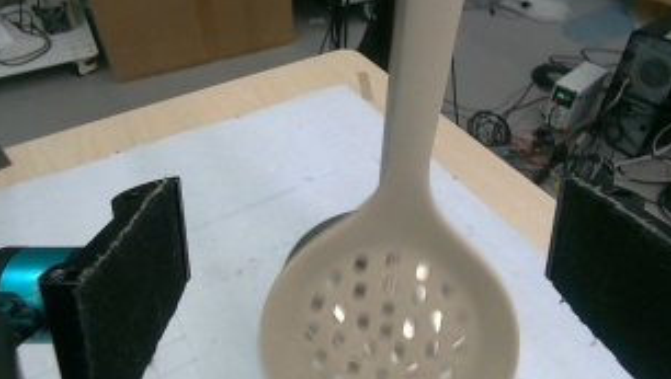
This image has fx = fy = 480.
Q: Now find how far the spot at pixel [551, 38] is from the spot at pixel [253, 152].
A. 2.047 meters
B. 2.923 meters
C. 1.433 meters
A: A
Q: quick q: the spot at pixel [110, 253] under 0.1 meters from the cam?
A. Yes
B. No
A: A
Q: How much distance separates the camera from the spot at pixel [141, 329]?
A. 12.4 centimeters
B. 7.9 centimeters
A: B
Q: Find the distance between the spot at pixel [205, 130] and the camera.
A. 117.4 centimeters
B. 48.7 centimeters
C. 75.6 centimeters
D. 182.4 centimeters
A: B
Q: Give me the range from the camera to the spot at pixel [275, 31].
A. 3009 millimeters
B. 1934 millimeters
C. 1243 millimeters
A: B
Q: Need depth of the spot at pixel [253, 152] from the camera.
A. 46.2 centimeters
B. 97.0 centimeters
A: A
